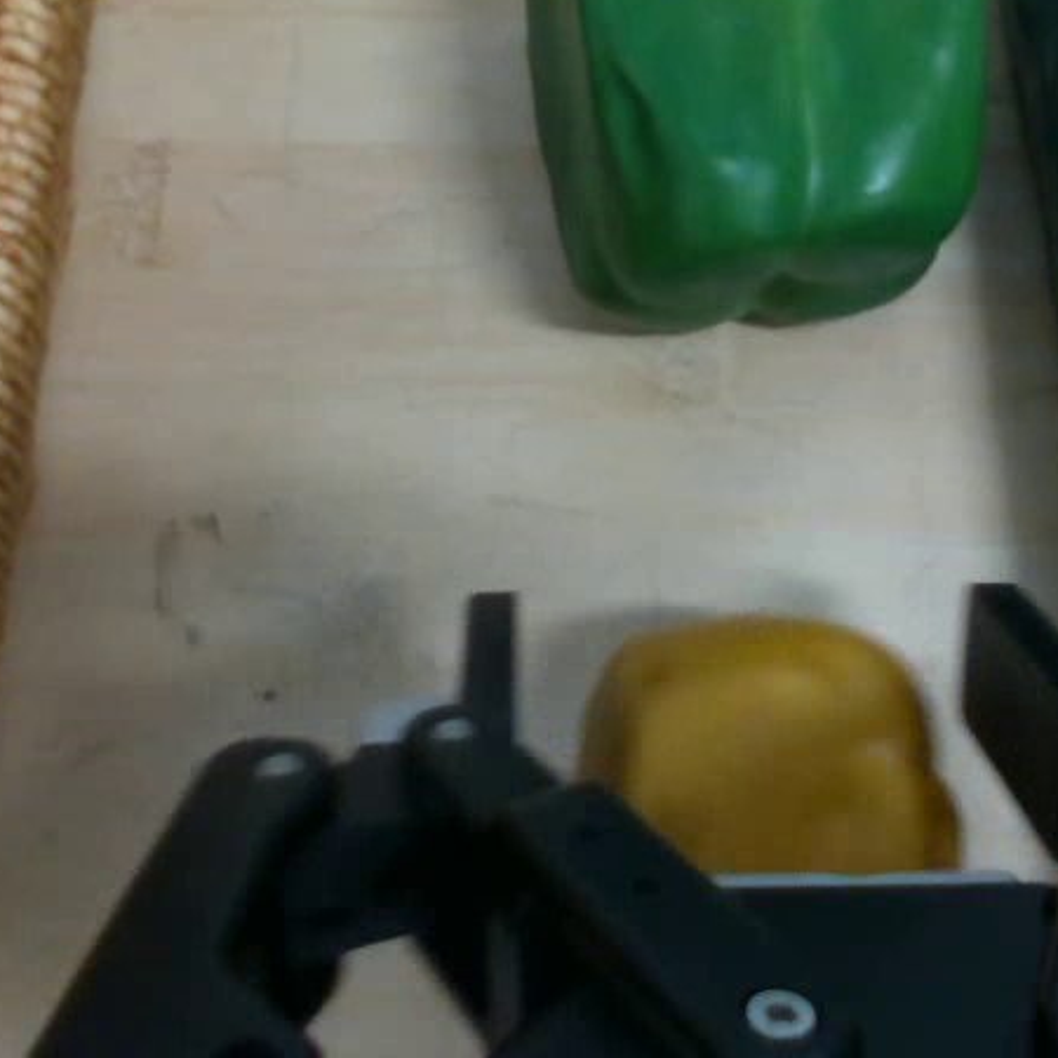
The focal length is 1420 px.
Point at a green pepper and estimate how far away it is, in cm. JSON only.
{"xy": [769, 121], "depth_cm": 20.4}
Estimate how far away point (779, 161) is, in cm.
20.4
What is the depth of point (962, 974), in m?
0.107
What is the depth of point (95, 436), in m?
0.246
